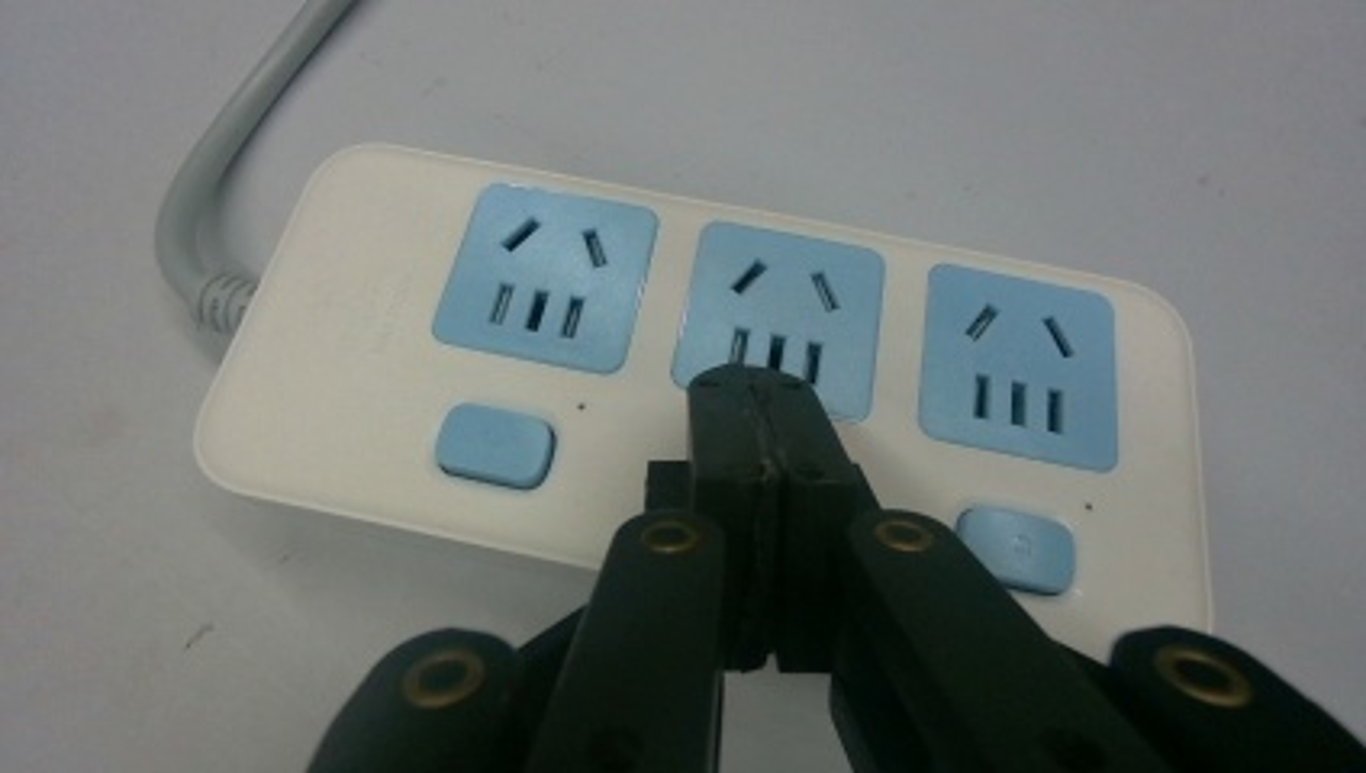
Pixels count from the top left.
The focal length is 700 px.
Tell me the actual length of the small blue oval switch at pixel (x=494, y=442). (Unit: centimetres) 1.8 centimeters
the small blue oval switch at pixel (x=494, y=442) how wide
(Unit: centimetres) 1.1 centimeters
